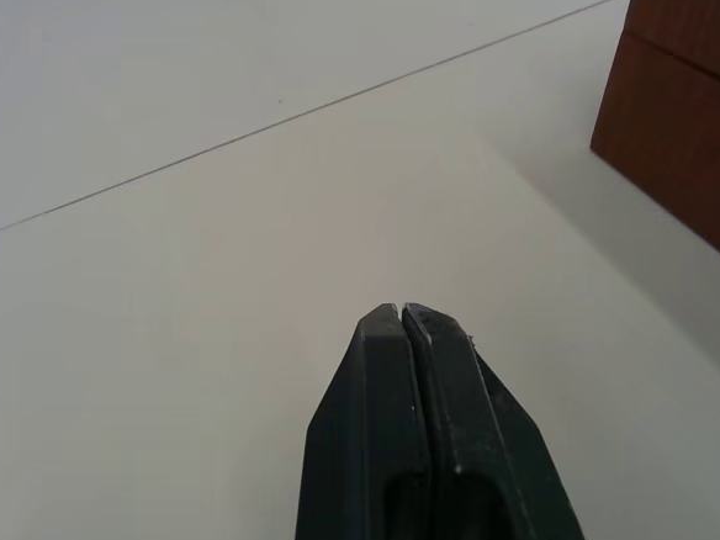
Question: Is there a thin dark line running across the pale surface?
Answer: Yes, a thin dark line runs diagonally across the upper part of the photo.

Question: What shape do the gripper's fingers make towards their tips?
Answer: They taper to a narrow, blunt point.

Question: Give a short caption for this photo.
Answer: Closed black gripper over a pale surface

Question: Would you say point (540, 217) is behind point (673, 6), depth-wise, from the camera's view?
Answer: Yes.

